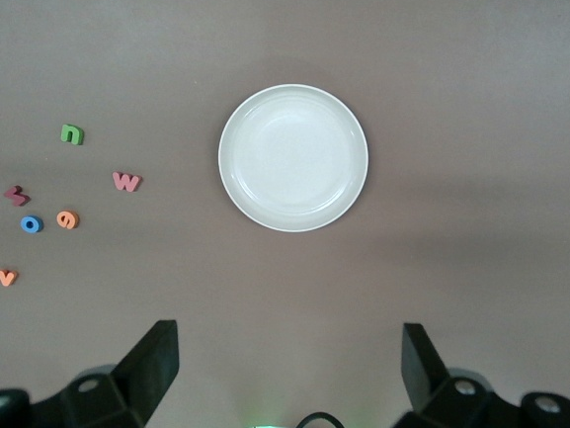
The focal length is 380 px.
Estimate the plate @ 292,143's real width, not how big it looks in the image. [cm] Answer: 19.8 centimeters
So how far away from us is the plate @ 292,143 in this picture? [cm] Answer: 52.1 centimeters
